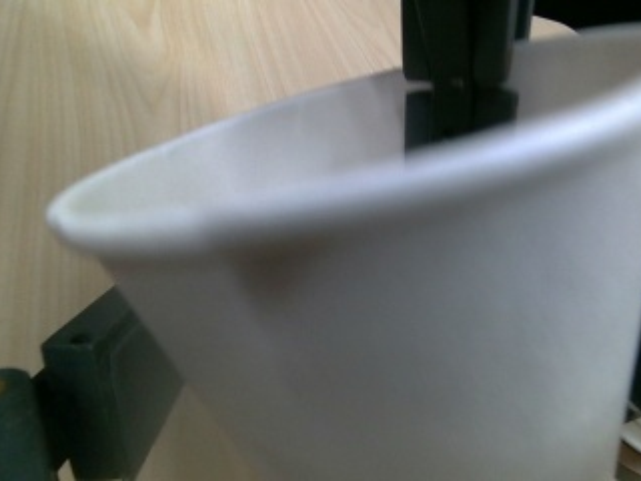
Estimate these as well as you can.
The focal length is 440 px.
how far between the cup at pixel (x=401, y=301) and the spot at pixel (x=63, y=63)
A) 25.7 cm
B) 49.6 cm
A)
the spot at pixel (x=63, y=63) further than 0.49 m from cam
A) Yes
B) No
B)
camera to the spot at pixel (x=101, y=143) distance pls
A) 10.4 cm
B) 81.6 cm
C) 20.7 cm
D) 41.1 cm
C)
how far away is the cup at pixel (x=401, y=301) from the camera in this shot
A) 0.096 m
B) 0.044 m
B)
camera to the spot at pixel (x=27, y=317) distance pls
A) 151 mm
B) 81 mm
A)
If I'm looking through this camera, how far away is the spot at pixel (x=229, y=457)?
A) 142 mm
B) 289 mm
A)
